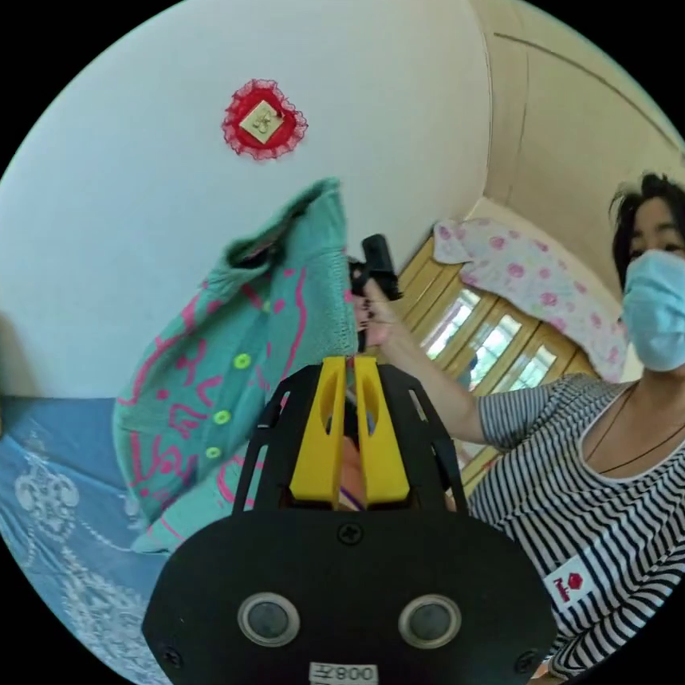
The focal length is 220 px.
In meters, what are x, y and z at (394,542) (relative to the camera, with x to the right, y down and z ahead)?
(0.013, 0.049, 0.041)

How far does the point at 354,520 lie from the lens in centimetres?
4.6

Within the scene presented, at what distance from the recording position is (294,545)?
1.58 inches

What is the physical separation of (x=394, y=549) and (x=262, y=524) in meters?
0.035

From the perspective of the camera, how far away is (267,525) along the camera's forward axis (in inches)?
1.75

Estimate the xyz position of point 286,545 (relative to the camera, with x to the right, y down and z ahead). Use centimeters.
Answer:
(-1.5, 5.0, 4.0)

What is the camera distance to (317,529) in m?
0.044

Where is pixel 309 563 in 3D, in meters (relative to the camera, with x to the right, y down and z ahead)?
(-0.008, 0.051, 0.036)

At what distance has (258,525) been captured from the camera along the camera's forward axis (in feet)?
0.144

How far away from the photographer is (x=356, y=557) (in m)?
0.038

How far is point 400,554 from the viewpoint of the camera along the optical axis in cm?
3.8

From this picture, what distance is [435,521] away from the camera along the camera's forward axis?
4.4 cm

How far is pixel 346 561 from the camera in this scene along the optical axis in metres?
0.037
